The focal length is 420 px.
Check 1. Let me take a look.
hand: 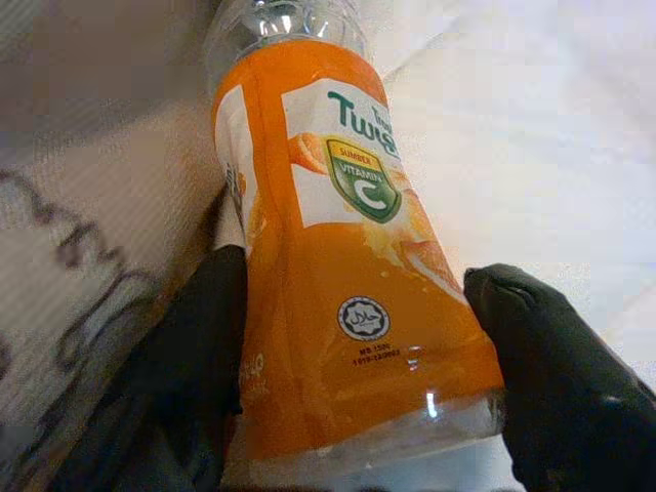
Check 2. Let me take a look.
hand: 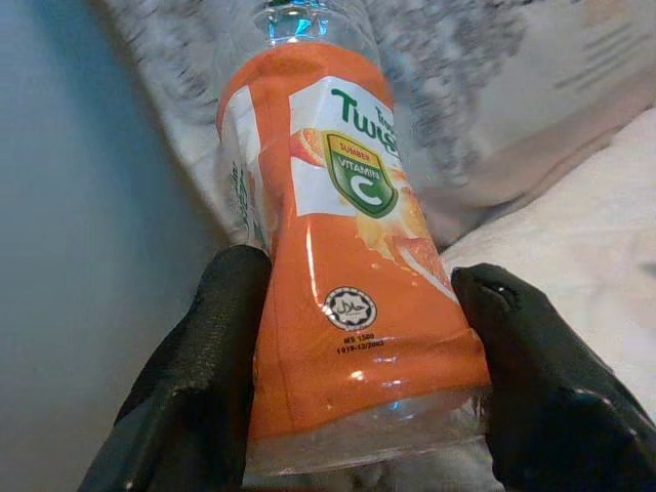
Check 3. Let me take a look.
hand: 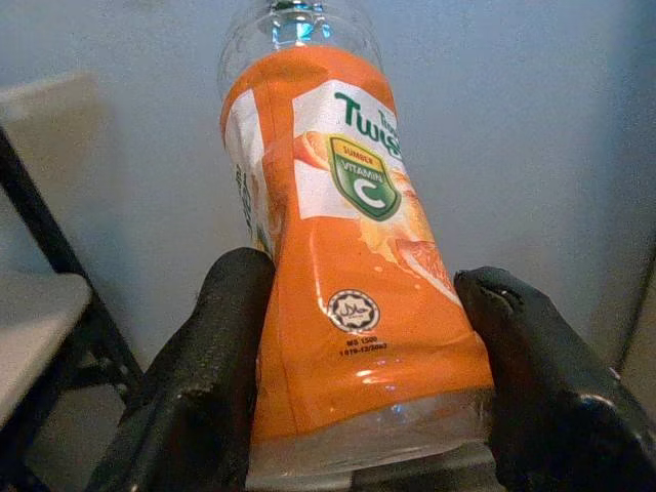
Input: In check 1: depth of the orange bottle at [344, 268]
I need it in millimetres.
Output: 81
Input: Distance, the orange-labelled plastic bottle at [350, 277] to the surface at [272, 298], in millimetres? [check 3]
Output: 15
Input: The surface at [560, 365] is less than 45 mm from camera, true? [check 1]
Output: no
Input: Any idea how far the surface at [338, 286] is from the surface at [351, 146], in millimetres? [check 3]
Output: 38
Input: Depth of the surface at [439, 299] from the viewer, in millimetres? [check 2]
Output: 78
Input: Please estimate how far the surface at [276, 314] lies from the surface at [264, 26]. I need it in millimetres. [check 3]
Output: 94
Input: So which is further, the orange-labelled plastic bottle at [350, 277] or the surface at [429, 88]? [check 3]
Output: surface at [429, 88]
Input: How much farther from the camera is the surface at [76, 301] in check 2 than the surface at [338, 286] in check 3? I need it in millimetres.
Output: 370
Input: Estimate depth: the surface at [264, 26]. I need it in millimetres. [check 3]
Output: 123
